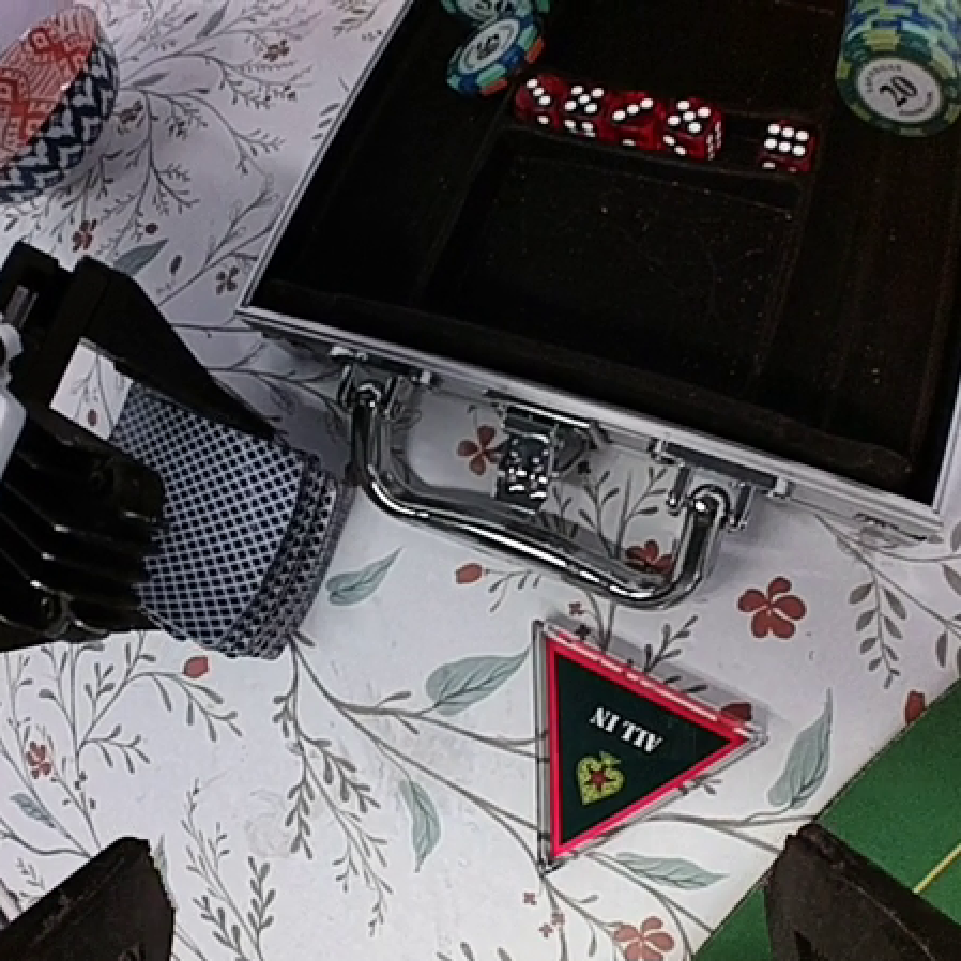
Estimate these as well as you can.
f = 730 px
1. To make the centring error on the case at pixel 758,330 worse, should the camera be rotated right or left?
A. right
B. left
B
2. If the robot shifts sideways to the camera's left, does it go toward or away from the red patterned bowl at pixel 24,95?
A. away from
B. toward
B
